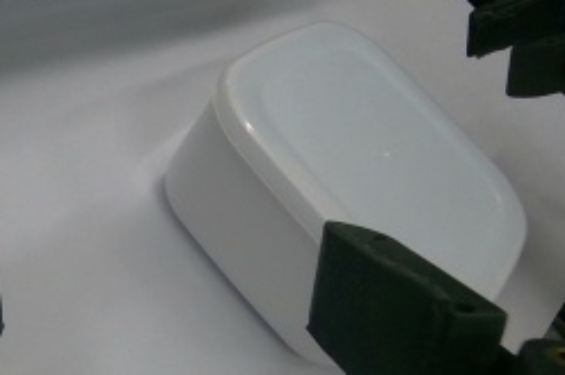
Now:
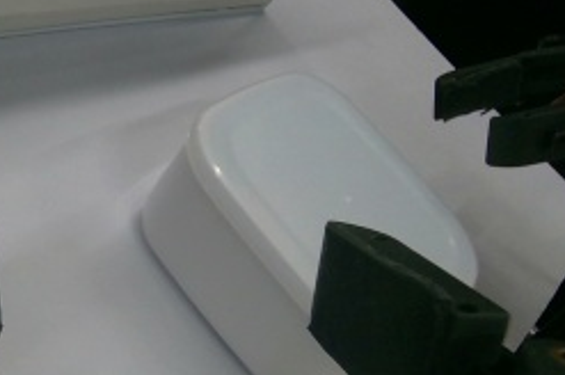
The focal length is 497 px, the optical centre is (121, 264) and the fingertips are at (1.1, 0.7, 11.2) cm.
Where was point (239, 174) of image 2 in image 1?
[271, 130]
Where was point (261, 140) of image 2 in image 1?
[293, 93]
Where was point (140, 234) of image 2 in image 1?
[163, 200]
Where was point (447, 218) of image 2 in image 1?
[494, 166]
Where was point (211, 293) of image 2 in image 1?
[241, 260]
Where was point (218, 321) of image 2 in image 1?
[248, 289]
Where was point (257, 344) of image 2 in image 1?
[290, 312]
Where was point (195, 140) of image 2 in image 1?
[223, 95]
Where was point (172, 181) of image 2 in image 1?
[197, 142]
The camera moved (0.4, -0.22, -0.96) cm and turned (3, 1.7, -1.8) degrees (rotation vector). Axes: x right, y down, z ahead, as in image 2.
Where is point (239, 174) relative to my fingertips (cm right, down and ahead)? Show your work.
Match in image 1: (271, 130)
Lens distortion: small, but there's too little parallax to triangulate reliably
Estimated depth ≈ 17.8 cm
Right of the camera = (x - centre x) * depth / focal length = (239 - 121) * 17.8 / 497 = 4.2 cm
Down from the camera = (y - centre y) * depth / focal length = (174 - 264) * 17.8 / 497 = -3.2 cm
Offset = (right, down, depth) - fingertips = (4.2, -3.2, 17.8) - (1.1, 0.7, 11.2) = (3.1, -3.9, 6.6) cm
Between the fingers? no
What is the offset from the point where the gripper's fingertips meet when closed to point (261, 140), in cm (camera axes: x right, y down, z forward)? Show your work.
Match in image 1: (293, 93)
Lens distortion: small
With the camera's turn undone = (293, 93) rotated by (-3, -1.7, 1.8) degrees = (279, 128)
Disparity in x = 279 - 261 = 18 px
Pixels from centre = 279 - 121 = 158 px
Depth = (focal length * move right - pixels from centre * move ahead) / disparity = (497 * 0.4 - 158 * (-0.96)) / 18 = (198.8 - (-151.68)) / 18 = 350.48 / 18 = 19.5 cm
Right of the camera = (x - centre x) * depth / focal length = (261 - 121) * 19.5 / 497 = 5.5 cm
Down from the camera = (y - centre y) * depth / focal length = (140 - 264) * 19.5 / 497 = -4.9 cm
Offset = (right, down, depth) - fingertips = (5.5, -4.9, 19.5) - (1.1, 0.7, 11.2) = (4.4, -5.6, 8.3) cm
Between the fingers? no
